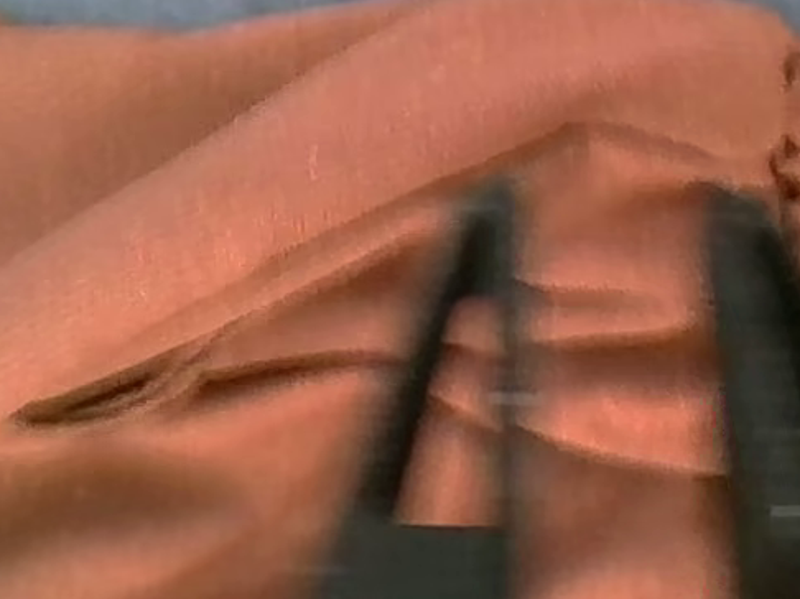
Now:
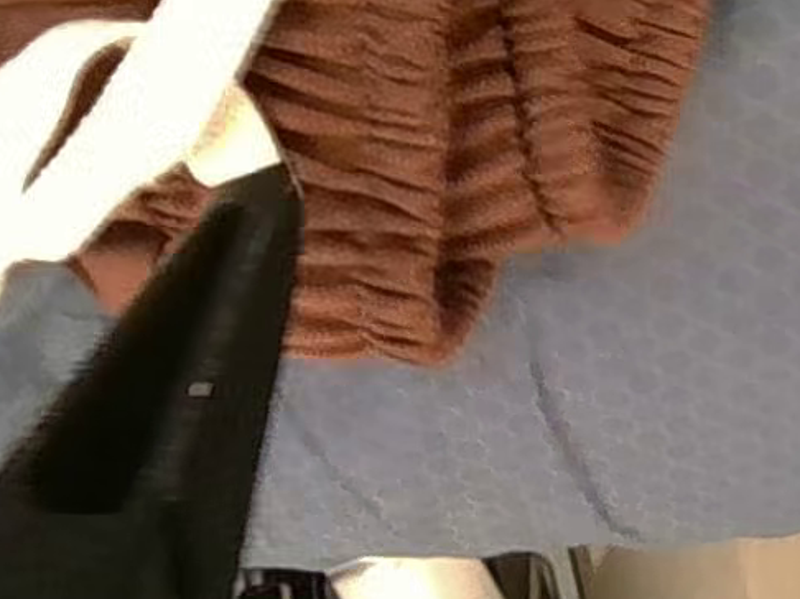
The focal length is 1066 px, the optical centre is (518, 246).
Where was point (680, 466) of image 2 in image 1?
out of view
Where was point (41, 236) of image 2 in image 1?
out of view
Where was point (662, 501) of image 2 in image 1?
out of view
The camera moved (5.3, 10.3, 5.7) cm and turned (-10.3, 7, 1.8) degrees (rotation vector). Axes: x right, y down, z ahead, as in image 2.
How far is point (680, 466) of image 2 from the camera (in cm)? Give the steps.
Match in image 1: out of view, so can't triangulate
Estimated depth ≈ 22.6 cm
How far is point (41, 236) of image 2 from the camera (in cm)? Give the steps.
Match in image 1: out of view, so can't triangulate
Estimated depth ≈ 12.4 cm
